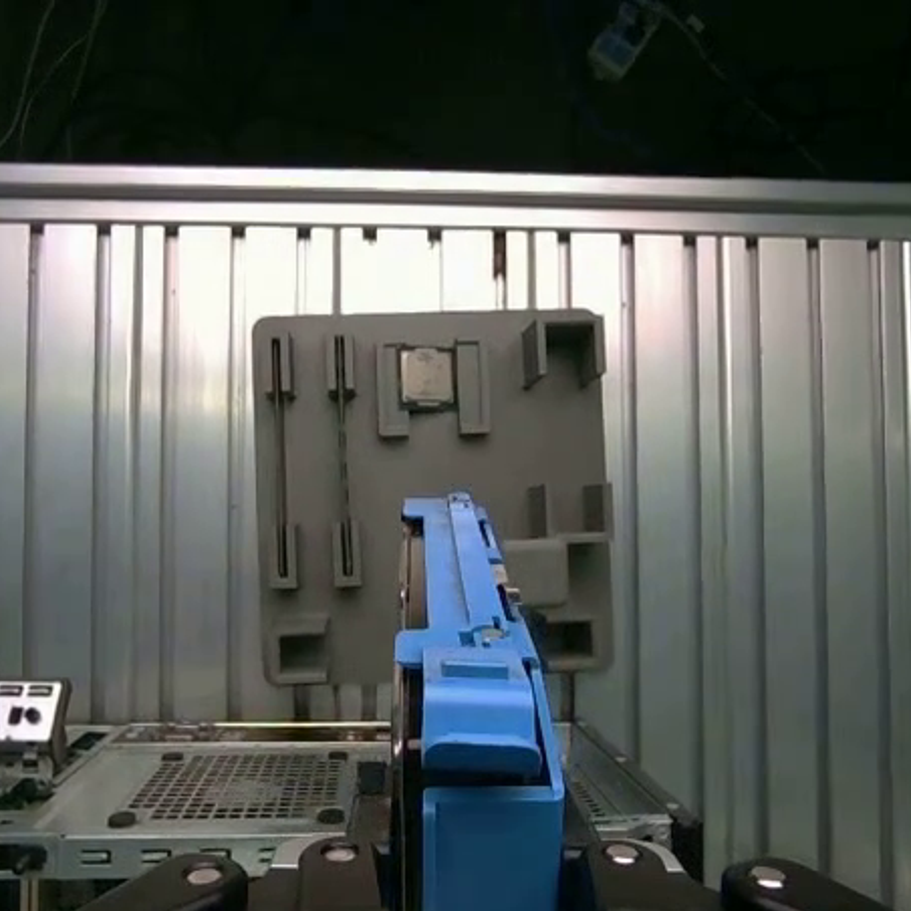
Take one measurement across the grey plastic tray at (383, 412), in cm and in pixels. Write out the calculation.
Actual size: about 19.9 cm
Edges: (259, 503), (610, 490)
Size in the image = sqrt((610 - 259)^2 + (503 - 490)^2) = 351 px
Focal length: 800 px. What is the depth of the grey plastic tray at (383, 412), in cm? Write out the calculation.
Distance from the camera = focal length * actual size / size in the image = 800 * 19.9 / 351 = 45.4 cm
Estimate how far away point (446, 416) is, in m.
0.472
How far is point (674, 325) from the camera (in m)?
0.492
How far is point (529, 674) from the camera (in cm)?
12.7
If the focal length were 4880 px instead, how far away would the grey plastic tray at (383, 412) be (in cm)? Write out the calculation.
Distance from the camera = focal length * actual size / size in the image = 4880 * 19.9 / 351 = 276.7 cm
